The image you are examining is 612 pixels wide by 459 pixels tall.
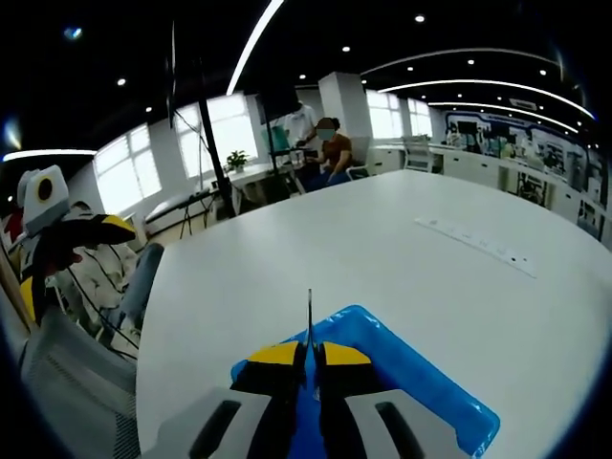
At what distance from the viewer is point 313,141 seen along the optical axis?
86.21 inches

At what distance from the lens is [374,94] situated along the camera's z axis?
403.1 cm

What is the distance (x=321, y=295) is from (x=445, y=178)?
0.846m

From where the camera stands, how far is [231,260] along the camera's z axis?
386 millimetres

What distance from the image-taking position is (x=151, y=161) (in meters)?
2.856

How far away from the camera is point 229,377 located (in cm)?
16.5

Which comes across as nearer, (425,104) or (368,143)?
(368,143)

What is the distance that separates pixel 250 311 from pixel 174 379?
0.464ft

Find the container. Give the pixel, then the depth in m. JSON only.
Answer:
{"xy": [402, 382], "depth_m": 0.123}

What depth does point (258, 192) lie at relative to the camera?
2.723 meters

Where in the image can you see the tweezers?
(308, 324)

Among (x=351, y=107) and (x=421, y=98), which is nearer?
(x=351, y=107)

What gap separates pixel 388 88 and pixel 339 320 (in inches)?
233.69

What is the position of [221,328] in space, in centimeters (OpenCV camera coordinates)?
(-11.3, 10.9, 22.9)

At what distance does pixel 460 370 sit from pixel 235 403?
0.198m

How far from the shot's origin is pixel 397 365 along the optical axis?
127mm

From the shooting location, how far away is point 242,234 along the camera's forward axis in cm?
49.4

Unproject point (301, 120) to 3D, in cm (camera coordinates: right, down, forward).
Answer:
(-8.3, -148.2, 209.1)

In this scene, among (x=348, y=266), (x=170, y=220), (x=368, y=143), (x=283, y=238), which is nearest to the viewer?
(x=348, y=266)
